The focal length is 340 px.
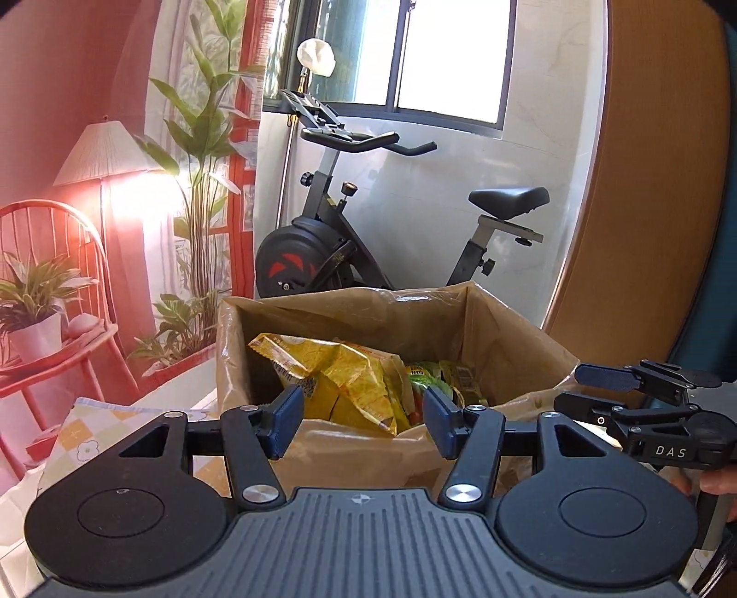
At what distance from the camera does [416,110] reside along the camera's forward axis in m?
1.280

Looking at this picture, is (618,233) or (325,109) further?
(325,109)

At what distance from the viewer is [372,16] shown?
119.9 centimetres

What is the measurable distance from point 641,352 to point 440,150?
0.974 m

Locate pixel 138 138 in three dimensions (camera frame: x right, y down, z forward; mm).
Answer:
(-486, -378, 564)

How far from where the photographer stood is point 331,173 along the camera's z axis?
113.0cm

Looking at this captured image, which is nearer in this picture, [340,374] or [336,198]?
[340,374]

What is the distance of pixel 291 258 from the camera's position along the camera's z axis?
130.4 centimetres

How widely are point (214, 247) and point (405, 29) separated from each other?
4.114ft

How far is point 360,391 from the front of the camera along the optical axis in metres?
0.222

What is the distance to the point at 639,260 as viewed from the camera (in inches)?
19.61

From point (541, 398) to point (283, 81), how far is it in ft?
5.770

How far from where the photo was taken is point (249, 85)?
764 mm

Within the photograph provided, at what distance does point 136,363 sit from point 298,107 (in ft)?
3.052

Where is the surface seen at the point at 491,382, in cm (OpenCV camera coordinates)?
(15.1, 8.4, 37.9)

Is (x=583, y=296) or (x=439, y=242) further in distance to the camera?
(x=439, y=242)

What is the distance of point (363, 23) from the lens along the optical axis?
4.054ft

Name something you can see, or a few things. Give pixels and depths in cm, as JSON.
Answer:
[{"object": "desk", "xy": [92, 433], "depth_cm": 36.9}, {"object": "cardboard box", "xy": [484, 322], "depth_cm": 39.2}]
